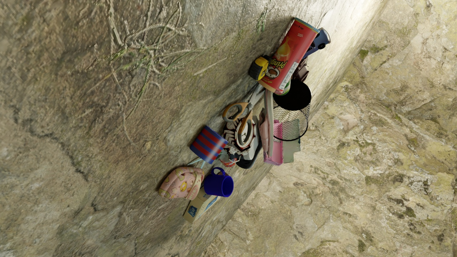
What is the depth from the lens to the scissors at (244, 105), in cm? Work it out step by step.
Edge pixels: (223, 119), (263, 90)
Real span parallel to the image plane ≈ 15.1 cm
Apparent span = √((263 - 223)² + (119 - 90)²) = 49 px
Focal length ≈ 330 px
Depth = focal length · real span / apparent span = 330 · 15.1 / 49 = 101.7 cm
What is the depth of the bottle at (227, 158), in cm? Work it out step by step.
Edge pixels: (220, 154), (235, 165)
Real span parallel to the image plane ≈ 6.8 cm
Apparent span = √((235 - 220)² + (165 - 154)²) = 19 px
Depth = focal length · real span / apparent span = 330 · 6.8 / 19 = 118.1 cm
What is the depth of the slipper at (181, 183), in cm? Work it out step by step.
Edge pixels: (162, 183), (201, 183)
Real span parallel to the image plane ≈ 11.3 cm
Apparent span = 201 - 162 = 39 px
Depth = focal length · real span / apparent span = 330 · 11.3 / 39 = 95.6 cm
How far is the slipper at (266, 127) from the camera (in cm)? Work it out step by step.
Edge pixels: (266, 88), (268, 157)
Real span parallel to the image plane ≈ 25.2 cm
Apparent span = √((268 - 266)² + (157 - 88)²) = 69 px
Depth = focal length · real span / apparent span = 330 · 25.2 / 69 = 120.5 cm
